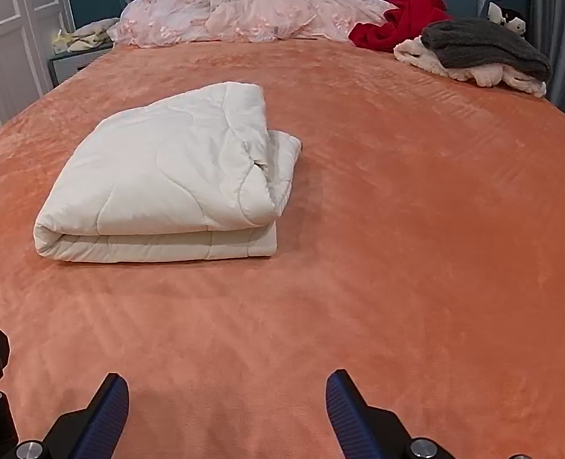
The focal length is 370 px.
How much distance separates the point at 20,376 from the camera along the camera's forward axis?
0.24 m

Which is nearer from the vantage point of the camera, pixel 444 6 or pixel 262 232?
pixel 262 232

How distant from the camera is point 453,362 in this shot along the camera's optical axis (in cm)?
27.5

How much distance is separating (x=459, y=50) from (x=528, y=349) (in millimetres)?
987

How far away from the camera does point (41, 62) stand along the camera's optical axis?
1.57 meters

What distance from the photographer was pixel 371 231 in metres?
0.41

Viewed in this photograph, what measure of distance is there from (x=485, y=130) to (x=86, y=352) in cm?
81.5

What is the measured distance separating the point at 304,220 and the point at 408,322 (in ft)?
0.55

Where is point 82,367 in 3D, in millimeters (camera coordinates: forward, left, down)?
(257, 164, 112)

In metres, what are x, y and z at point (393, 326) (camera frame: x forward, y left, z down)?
(0.306, -0.099, 0.081)

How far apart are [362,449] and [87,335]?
0.909ft

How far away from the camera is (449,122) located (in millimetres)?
702

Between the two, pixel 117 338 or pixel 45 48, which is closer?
pixel 117 338

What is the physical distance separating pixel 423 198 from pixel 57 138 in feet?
2.20

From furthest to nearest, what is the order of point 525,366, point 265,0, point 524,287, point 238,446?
point 265,0 → point 524,287 → point 525,366 → point 238,446

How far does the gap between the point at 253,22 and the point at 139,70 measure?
521mm

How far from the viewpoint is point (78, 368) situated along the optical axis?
0.26 metres

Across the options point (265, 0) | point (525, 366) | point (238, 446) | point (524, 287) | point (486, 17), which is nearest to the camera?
point (238, 446)

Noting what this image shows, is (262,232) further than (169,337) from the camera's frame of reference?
Yes

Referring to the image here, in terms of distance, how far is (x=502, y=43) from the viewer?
3.013 feet

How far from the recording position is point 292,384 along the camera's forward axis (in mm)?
261

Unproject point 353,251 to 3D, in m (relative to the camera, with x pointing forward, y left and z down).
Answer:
(0.380, -0.074, 0.021)

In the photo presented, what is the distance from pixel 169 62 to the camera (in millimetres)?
1057
